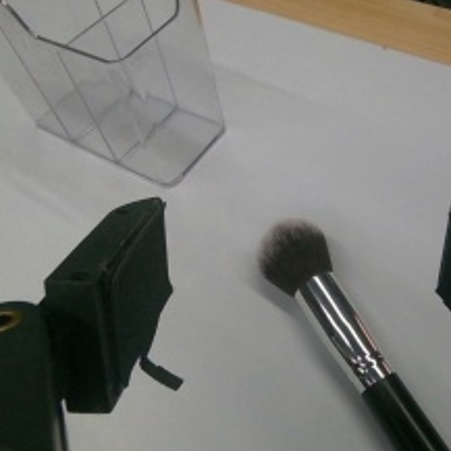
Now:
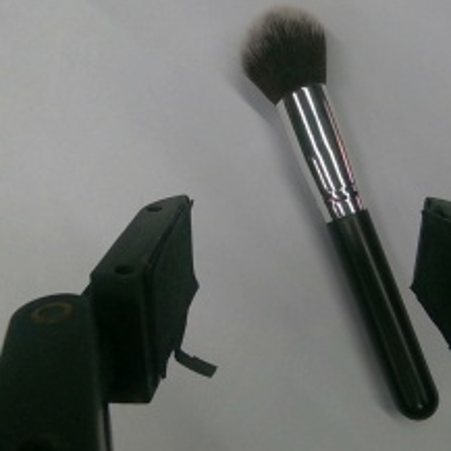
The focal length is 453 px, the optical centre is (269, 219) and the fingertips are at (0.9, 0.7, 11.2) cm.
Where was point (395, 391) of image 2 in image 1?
out of view
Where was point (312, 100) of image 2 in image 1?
[324, 286]
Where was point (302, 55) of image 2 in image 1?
[308, 251]
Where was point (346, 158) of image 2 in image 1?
[365, 331]
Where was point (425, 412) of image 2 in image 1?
out of view
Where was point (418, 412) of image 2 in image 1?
out of view
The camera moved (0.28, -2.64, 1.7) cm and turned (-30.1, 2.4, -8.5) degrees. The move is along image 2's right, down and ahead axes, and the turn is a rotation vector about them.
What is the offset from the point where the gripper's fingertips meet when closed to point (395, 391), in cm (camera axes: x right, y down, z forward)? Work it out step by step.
In image 1: out of view, so can't triangulate
Depth by eye ≈ 16.3 cm
Right of the camera = (x - centre x) * depth / focal length = (395 - 269) * 16.3 / 453 = 4.5 cm
Down from the camera = (y - centre y) * depth / focal length = (391 - 219) * 16.3 / 453 = 6.2 cm
Offset = (right, down, depth) - fingertips = (4.5, 6.2, 16.3) - (0.9, 0.7, 11.2) = (3.6, 5.5, 5.1) cm
Would closing now pinch that exact spot? no
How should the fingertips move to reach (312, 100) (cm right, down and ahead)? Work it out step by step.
In image 1: (324, 286)
Lens distortion: small
Without the rotation = (324, 286) rotated by (30.1, -2.4, 8.5) degrees = (315, 47)
Disparity in y = 47 - 100 = -53 px
Pixels from centre = 47 - 219 = -172 px
Depth = (focal length * move down - pixels from centre * move ahead) / disparity = (453 * (-2.64) - (-172) * 1.7) / (-53) = (-1195.92 - (-292.4)) / (-53) = -903.52 / (-53) = 17.0 cm
Right of the camera = (x - centre x) * depth / focal length = (312 - 269) * 17.0 / 453 = 1.6 cm
Down from the camera = (y - centre y) * depth / focal length = (100 - 219) * 17.0 / 453 = -4.5 cm
Offset = (right, down, depth) - fingertips = (1.6, -4.5, 17.0) - (0.9, 0.7, 11.2) = (0.7, -5.2, 5.8) cm
Would closing now pinch that exact spot? no
